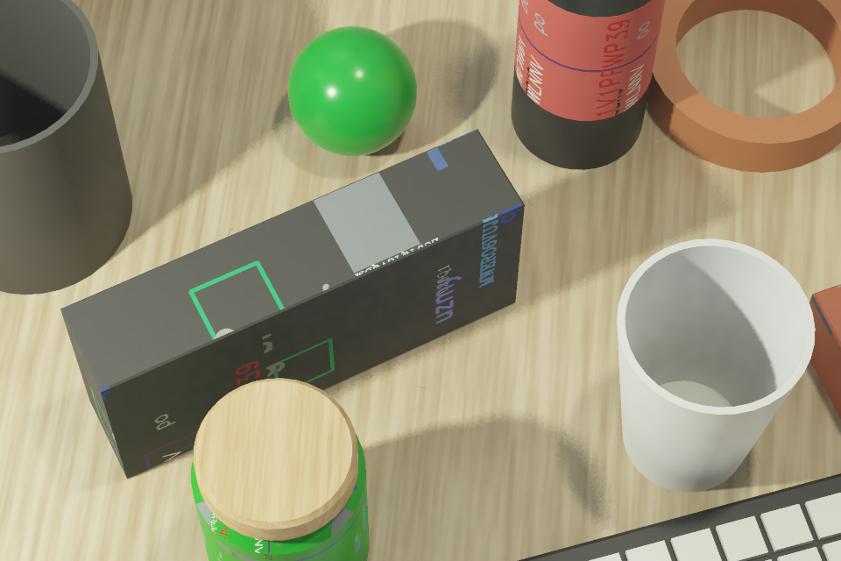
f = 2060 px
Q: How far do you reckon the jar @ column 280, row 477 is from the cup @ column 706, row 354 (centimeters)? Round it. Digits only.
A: 20
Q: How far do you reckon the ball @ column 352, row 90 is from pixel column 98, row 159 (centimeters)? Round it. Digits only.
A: 11
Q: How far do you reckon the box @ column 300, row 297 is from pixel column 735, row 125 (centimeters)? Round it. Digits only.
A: 23
